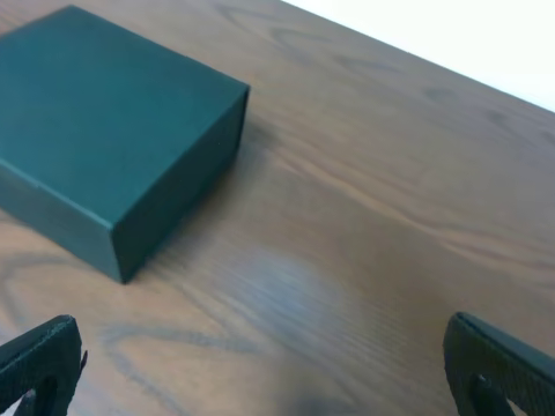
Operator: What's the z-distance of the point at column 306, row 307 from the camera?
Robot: Its depth is about 30.5 cm.
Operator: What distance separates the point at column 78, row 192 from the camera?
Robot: 22.9 cm, roughly.
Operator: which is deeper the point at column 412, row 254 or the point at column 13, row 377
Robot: The point at column 412, row 254 is the farther one.
